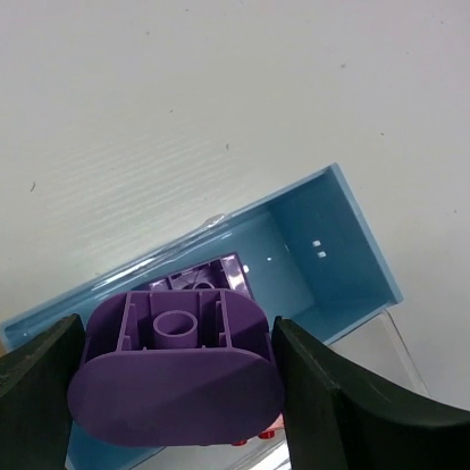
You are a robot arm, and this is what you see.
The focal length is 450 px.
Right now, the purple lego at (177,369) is 33 millimetres from the gripper tips.
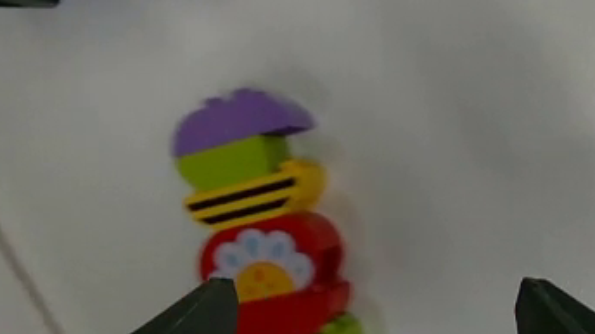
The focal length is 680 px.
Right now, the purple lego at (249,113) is 183 millimetres from the gripper tips.
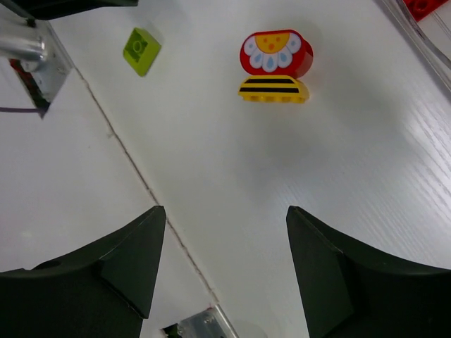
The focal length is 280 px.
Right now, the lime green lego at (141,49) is 274 millimetres from the gripper tips.
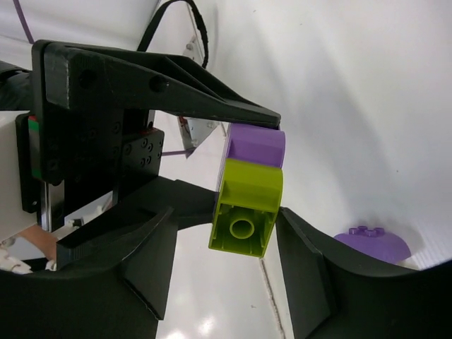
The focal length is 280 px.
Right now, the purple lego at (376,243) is 163 millimetres from the gripper tips.
